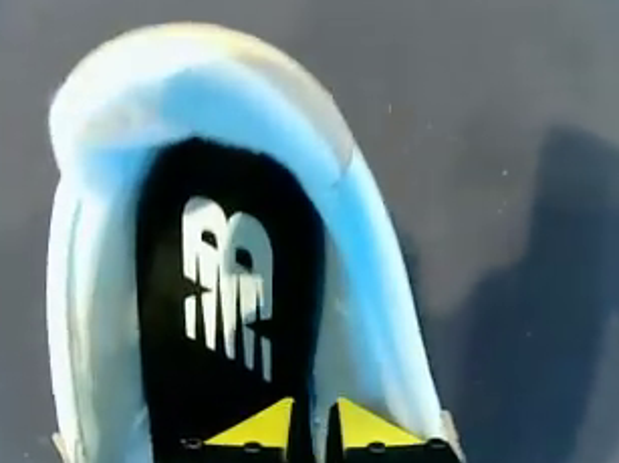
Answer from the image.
> Find the depth of point (x=551, y=166). Give it in inches.
7.2 inches
> In three-dimensional space, how far apart are point (x=440, y=292) and point (x=353, y=23) in inches?
5.1 inches
> Is point (x=79, y=9) nearer than 13 inches to the camera or not?
yes
> Point (x=440, y=292) — depth in inches?
6.9 inches
> At what distance from the camera does point (x=353, y=23) appear in inches?
7.2 inches
> Depth estimate for point (x=9, y=85), please. Give it in inches.
6.8 inches
> Guess how far point (x=41, y=321) is from the lens. Give it in inches.
6.5 inches
